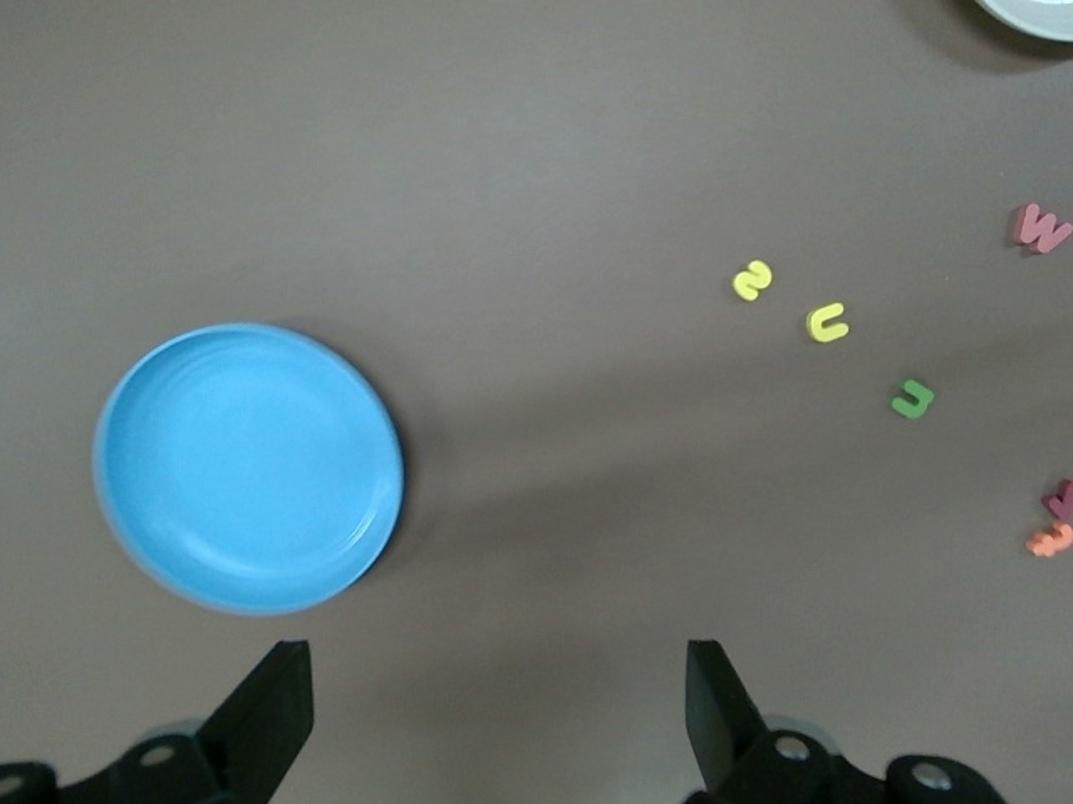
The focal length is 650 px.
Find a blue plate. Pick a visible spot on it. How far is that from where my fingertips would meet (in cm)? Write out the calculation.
Where the fingertips would meet: pixel (500, 654), depth ≈ 16.4 cm
Blue plate: pixel (247, 456), depth ≈ 44.0 cm
Ahead = object depth − fingertip depth = 44.0 − 16.4 = 27.6 cm
Right of the fingertips ≈ -19.0 cm
Down from the fingertips ≈ -3.0 cm
Straight-line distance = √(ahead² + right² + down²) = √(27.6² + (-19.0)² + (-3.0)²) = 33.6 cm
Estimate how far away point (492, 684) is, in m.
0.488
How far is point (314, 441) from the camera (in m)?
0.439
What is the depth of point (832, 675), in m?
0.495
